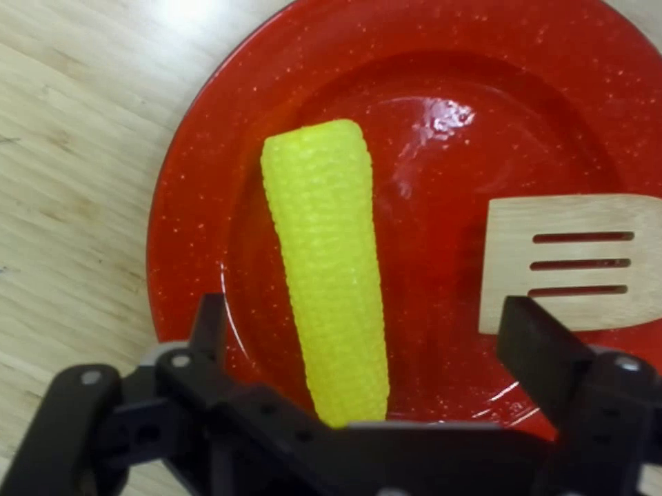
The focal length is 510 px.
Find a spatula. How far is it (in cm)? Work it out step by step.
Position in the image: (649, 266)
Edges: (593, 194), (597, 330)
Span in the image = sqrt((597 - 593)^2 + (330 - 194)^2) = 136 px
Real span: about 6.0 cm
Distance = focal length * real span / span in the image = 510 * 6.0 / 136 = 22.5 cm
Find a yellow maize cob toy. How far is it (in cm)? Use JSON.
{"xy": [329, 269], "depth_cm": 20.3}
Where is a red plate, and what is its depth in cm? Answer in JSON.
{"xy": [432, 238], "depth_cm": 24.1}
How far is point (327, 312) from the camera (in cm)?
20.8
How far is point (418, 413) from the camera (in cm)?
25.9
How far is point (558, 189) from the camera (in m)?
0.237
